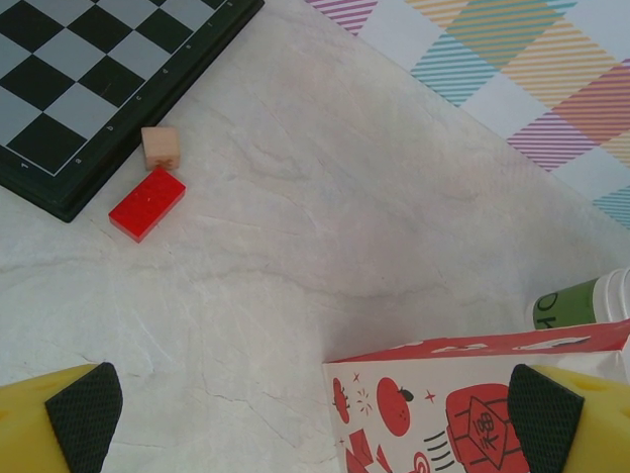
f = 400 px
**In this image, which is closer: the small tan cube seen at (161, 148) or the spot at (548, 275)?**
The small tan cube seen at (161, 148)

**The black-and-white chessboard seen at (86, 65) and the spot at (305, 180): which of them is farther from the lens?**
The spot at (305, 180)

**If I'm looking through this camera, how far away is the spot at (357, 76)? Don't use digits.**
Fifty-one centimetres

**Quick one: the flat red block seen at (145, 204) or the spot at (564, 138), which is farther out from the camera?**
The spot at (564, 138)

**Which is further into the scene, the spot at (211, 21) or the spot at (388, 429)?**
The spot at (211, 21)

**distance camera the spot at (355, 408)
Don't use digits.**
Thirty-two centimetres

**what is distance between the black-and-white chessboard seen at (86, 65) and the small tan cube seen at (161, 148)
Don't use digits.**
Nine centimetres

